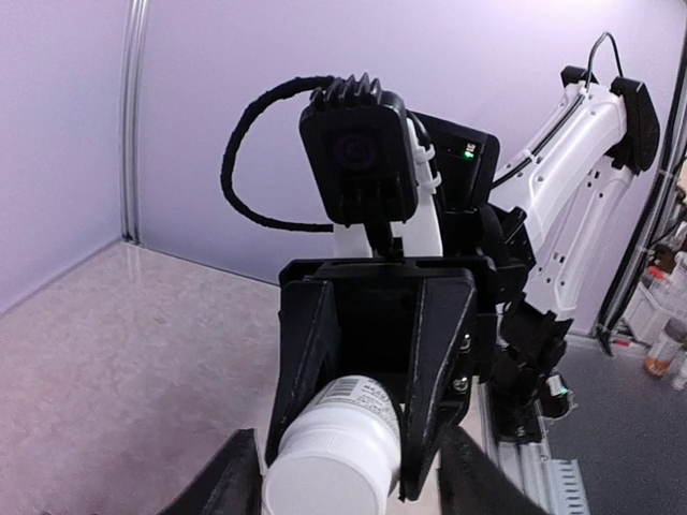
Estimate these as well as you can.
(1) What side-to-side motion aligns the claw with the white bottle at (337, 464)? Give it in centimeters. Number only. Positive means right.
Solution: -0.3
